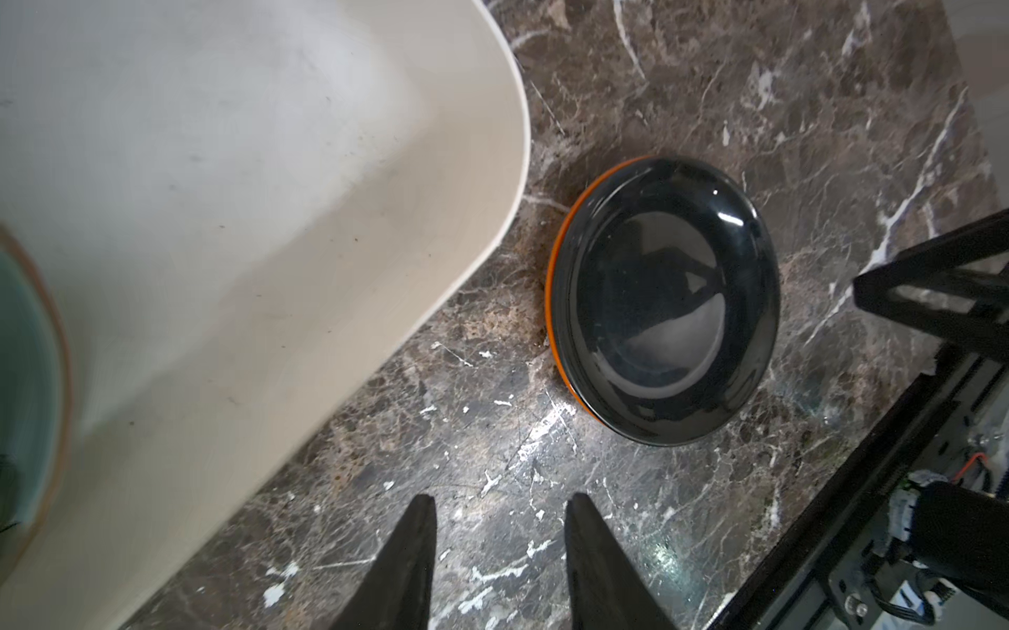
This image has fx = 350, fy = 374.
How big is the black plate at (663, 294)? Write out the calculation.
True size ~ 14.7 cm
Opposite edges: (663, 158), (663, 444)
Apparent size = 444 - 158 = 286 px
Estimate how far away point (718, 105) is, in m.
0.229
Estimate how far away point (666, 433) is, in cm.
19.9
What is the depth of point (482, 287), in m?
0.190
